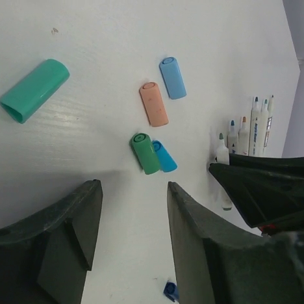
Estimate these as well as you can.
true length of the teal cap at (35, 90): 0.03 m
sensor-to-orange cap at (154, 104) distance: 0.17 m
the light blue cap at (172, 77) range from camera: 0.19 m
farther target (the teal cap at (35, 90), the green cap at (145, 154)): The green cap
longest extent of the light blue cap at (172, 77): 0.03 m
